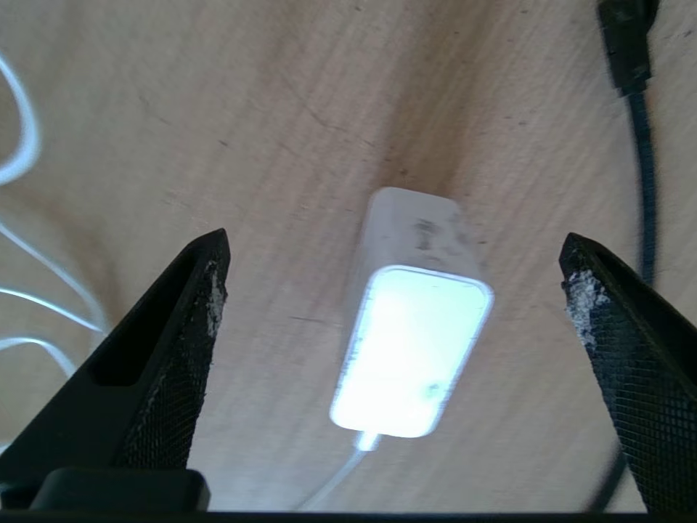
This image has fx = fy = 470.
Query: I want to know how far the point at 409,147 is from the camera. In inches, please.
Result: Around 5.9in
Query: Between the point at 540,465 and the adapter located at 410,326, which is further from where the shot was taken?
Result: The point at 540,465
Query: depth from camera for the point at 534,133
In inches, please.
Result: Around 5.9in
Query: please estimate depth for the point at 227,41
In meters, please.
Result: Around 0.141m
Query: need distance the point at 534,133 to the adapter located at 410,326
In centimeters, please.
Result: Around 8.3cm
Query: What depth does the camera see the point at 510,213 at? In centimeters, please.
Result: Around 15.8cm
